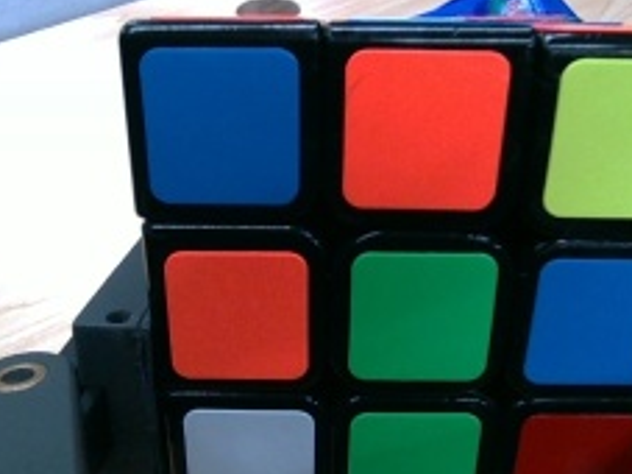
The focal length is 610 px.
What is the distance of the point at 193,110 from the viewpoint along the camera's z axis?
0.064 metres

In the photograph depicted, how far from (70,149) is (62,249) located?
3.21 inches

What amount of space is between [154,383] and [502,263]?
4.4cm

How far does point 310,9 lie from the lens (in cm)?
46.4

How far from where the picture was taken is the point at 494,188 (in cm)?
6.4

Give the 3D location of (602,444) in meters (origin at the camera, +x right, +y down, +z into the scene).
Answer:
(0.035, 0.025, 0.073)

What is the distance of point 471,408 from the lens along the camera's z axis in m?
0.072

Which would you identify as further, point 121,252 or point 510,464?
point 121,252

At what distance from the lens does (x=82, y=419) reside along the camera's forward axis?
6.4 cm

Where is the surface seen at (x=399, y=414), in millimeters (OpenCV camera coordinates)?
(10, 22, 73)

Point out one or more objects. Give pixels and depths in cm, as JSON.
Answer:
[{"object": "multicoloured plastic puzzle cube", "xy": [421, 280], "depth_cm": 6.8}]

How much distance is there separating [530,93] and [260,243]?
0.033 meters

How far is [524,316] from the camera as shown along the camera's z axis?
2.70 inches

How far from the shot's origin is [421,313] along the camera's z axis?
0.227ft

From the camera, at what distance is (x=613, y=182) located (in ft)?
0.207

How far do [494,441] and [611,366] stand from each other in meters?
0.016

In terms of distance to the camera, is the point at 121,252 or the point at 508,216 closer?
the point at 508,216
